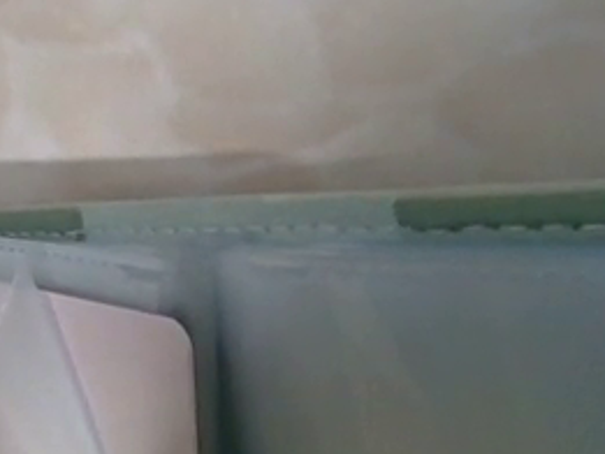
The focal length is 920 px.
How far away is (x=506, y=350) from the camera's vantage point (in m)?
0.079

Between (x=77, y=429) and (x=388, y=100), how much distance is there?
0.055m

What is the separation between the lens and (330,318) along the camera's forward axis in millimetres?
87

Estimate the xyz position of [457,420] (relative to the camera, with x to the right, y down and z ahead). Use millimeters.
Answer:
(13, 17, 81)

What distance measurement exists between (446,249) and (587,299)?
0.012 meters

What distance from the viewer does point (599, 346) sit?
74mm

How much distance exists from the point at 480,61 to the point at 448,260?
1.7 cm

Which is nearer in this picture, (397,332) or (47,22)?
(397,332)

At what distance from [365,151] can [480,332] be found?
0.019m

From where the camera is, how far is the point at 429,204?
81mm

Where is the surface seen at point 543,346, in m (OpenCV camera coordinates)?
(0.019, 0.010, 0.077)

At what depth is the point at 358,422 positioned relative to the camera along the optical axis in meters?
0.087

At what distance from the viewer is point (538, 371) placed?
0.077 m

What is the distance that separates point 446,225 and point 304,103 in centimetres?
1.7

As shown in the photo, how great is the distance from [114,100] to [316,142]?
0.027m

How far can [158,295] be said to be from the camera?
0.096m

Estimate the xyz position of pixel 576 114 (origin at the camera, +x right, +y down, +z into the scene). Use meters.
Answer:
(0.021, -0.009, 0.073)

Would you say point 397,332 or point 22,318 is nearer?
point 397,332

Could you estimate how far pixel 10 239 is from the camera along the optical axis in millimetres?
112

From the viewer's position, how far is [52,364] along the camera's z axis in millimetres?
109
